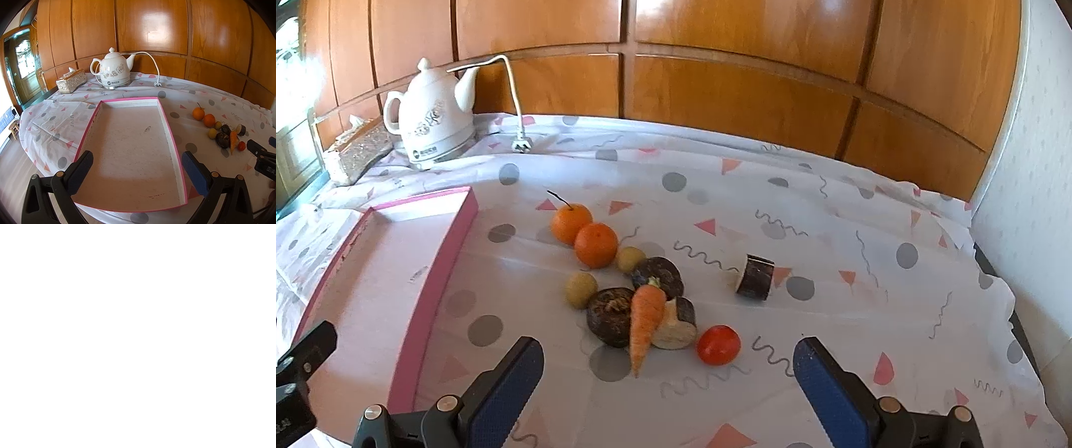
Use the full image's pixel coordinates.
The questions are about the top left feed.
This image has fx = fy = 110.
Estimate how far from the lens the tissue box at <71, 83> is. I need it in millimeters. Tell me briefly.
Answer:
Close to 488 mm.
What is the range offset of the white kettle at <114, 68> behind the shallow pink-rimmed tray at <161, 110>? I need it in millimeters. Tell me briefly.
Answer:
Around 130 mm, I think.
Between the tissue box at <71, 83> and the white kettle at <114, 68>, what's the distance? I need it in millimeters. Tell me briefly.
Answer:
Around 279 mm.
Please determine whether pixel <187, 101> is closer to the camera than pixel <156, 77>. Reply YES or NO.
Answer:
YES
